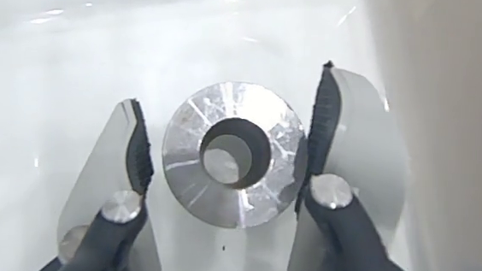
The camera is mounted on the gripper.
Tell me the distance from the viewpoint to the metal bushing at (235, 142). Reply in plain English.
That's 110 mm.
Would you mind estimating how wide the metal bushing at (235, 142) is? Reply in plain English.
Around 36 mm, I'd say.
